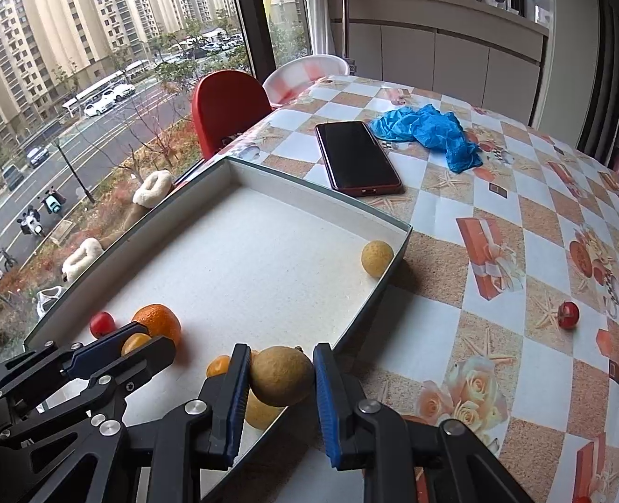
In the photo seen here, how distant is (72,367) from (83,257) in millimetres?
762

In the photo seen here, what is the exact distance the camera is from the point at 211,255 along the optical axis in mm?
244

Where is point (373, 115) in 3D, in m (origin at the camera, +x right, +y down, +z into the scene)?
(0.108, -0.224, 0.427)

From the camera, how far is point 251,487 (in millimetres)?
127

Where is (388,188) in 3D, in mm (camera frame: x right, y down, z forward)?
(82, -65, 286)

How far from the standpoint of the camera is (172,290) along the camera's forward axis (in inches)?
8.69

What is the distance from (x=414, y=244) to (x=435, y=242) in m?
0.022

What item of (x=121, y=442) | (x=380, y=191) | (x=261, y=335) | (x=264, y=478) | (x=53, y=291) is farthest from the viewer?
(x=53, y=291)

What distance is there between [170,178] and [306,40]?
124.9 centimetres

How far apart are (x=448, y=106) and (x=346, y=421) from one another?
0.574 meters

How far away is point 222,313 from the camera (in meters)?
0.206

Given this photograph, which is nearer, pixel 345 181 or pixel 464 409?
pixel 464 409

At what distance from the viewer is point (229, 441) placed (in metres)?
0.064

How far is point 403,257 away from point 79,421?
0.807ft

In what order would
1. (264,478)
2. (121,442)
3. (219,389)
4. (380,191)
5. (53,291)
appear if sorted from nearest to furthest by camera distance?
(121,442), (219,389), (264,478), (380,191), (53,291)

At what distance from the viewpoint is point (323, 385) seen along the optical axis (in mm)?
89

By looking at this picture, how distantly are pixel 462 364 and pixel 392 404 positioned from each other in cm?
5.9

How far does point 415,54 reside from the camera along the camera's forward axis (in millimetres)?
1191

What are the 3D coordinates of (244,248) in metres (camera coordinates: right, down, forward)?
(-0.057, -0.003, 0.247)

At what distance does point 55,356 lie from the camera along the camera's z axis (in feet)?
0.353

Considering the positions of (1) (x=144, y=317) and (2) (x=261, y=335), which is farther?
(2) (x=261, y=335)

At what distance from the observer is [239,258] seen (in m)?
0.241

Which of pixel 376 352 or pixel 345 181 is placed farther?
pixel 345 181
